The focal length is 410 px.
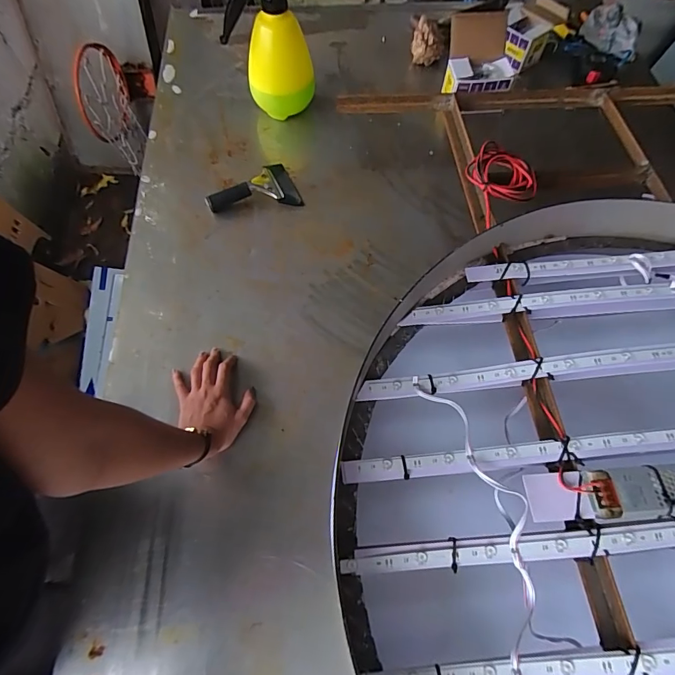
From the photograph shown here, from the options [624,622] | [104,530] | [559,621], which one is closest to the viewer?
[624,622]

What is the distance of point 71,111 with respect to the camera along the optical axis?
186.2 cm

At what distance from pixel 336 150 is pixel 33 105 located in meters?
1.63

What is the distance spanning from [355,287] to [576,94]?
0.64 meters

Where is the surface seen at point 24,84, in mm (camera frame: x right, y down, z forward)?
(-1289, -1043, 1705)

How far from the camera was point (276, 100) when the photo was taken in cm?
90.1

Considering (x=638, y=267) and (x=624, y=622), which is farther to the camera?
(x=638, y=267)

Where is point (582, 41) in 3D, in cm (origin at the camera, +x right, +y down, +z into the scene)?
(61.8, -74.7, 104.4)

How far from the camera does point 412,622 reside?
19.96 inches

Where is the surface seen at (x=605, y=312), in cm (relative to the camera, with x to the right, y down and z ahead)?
(40.4, -3.8, 62.3)

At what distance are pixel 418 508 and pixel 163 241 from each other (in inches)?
25.46

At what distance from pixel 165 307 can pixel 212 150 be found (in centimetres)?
41.3

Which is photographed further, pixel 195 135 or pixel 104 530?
pixel 195 135

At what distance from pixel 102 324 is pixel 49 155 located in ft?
2.76

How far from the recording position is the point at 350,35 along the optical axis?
3.686 ft

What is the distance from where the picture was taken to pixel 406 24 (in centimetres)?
110.1

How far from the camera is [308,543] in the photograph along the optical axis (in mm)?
553

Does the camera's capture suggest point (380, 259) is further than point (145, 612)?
Yes

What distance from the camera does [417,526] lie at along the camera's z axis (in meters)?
0.56

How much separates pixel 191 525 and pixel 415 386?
361 millimetres

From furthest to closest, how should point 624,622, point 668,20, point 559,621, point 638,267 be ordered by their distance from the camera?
1. point 668,20
2. point 638,267
3. point 559,621
4. point 624,622

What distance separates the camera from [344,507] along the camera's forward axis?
0.50 metres

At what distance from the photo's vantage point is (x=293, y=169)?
2.891ft
